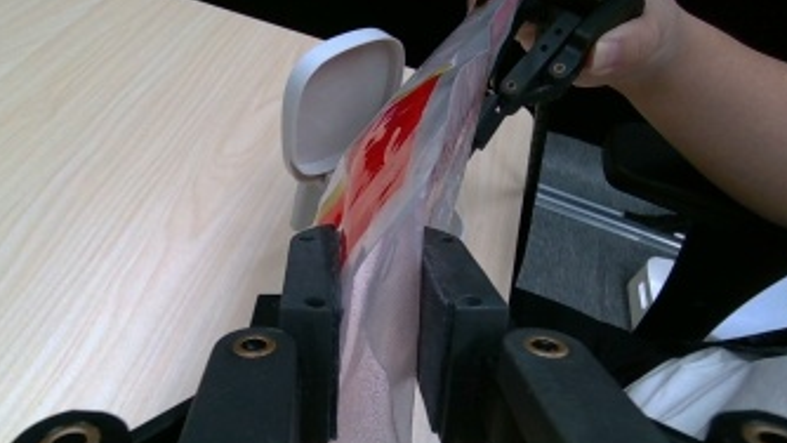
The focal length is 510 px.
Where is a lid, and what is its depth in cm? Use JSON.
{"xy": [345, 81], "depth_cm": 26.2}
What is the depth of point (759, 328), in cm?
104.1
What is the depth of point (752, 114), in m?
0.332
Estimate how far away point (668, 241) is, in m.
1.327
